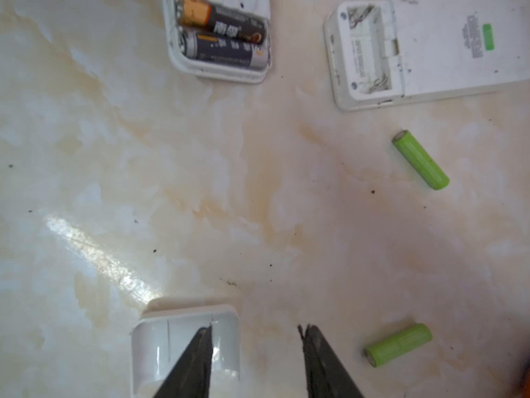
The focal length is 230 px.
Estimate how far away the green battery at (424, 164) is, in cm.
14.4
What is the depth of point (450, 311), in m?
0.161
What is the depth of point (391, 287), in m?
0.152
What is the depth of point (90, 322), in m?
0.118
